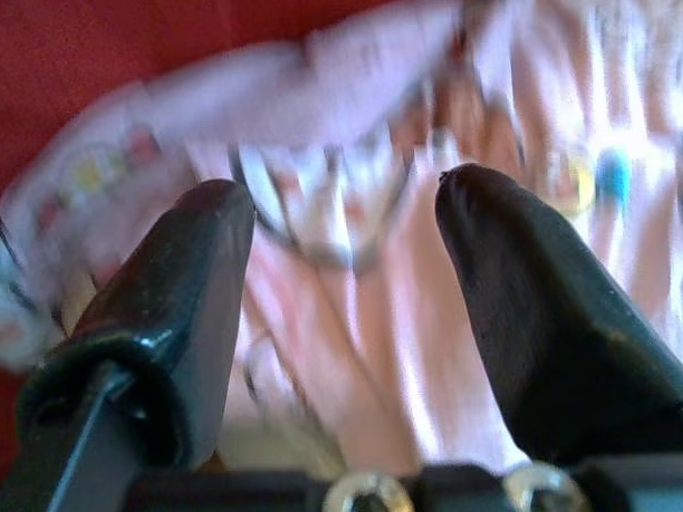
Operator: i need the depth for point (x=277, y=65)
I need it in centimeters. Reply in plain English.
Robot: The distance from the camera to point (x=277, y=65) is 45.3 cm.
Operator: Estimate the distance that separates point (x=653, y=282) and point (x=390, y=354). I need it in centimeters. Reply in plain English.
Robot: The Euclidean distance from point (x=653, y=282) to point (x=390, y=354) measures 19.1 cm.
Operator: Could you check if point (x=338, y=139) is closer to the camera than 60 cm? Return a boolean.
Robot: true
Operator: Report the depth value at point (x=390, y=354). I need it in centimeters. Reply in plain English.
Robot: In this image, the depth of point (x=390, y=354) is roughly 29.8 cm.
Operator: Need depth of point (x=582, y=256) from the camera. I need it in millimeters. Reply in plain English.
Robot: Measured from the camera, point (x=582, y=256) is 63 mm away.
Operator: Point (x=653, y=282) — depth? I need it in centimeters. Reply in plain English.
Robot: Point (x=653, y=282) appears at a camera distance of 30.6 cm.
